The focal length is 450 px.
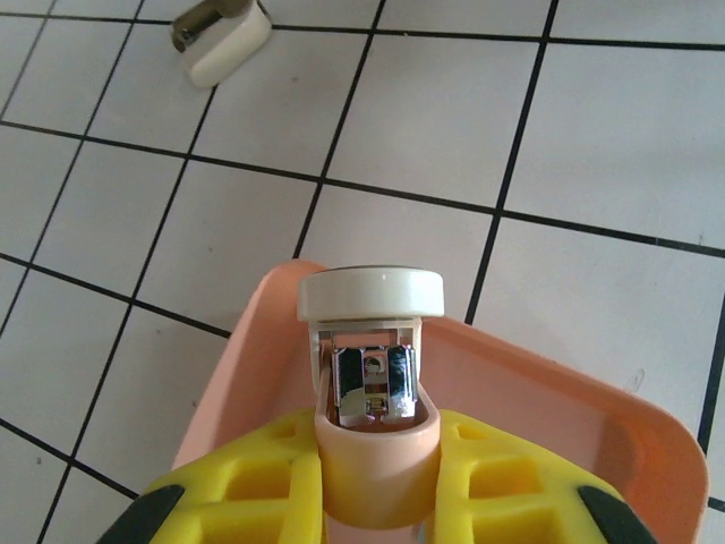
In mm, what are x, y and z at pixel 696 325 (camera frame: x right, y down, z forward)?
(141, 22, 186)

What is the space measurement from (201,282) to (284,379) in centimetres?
8.1

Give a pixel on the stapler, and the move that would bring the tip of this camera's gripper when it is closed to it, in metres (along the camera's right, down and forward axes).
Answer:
(372, 340), offset (0.001, -0.022, -0.014)

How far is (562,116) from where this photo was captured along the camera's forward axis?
22.5 centimetres

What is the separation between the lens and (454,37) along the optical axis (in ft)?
0.837

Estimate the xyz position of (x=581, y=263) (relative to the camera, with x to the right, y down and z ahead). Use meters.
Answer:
(0.102, -0.005, 0.206)

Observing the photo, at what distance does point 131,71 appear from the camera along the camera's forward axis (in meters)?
0.329

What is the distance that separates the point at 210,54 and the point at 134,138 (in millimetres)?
84

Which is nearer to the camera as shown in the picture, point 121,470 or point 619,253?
point 619,253

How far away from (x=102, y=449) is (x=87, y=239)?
0.137m

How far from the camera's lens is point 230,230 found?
0.269m

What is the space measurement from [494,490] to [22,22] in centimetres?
51.2

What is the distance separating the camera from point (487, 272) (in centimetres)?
21.8

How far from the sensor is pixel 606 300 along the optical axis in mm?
199

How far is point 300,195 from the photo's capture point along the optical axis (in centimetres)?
26.0

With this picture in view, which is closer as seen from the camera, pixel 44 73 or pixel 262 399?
pixel 262 399

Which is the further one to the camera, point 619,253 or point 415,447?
point 619,253

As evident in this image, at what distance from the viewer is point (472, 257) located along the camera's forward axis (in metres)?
0.221
